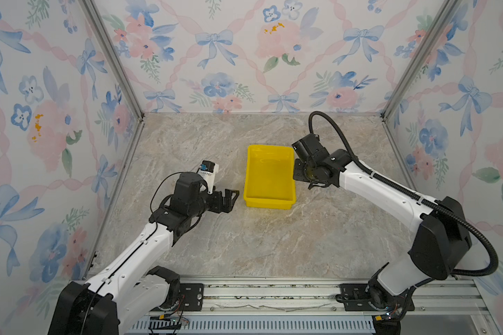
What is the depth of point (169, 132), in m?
1.16
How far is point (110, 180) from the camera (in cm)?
102.5
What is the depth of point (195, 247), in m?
0.85
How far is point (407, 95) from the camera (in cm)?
111.2
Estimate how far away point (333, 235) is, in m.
0.88
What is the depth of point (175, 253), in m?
0.84
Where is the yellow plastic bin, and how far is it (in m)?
(269, 184), 0.994 m
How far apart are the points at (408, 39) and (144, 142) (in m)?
1.13
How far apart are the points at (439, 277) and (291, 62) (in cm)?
83.5
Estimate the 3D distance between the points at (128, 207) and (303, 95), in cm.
85.8
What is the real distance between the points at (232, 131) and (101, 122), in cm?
51.9
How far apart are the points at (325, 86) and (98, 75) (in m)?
0.90
